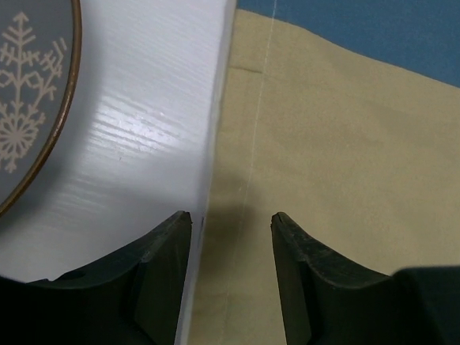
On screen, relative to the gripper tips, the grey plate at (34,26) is higher.
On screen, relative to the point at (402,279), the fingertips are higher.
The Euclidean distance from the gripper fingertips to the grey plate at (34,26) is 4.6 inches.
